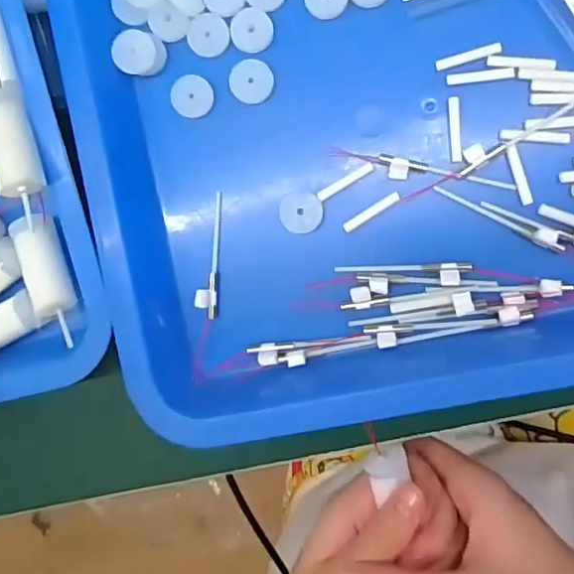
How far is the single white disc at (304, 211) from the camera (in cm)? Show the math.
Edges: (278, 213), (324, 213)
Real size ~ 2.2 cm
Size in the image = 324 - 278 = 46 px
Focal length ~ 560 px
Depth = focal length * real size / size in the image = 560 * 2.2 / 46 = 26.8 cm
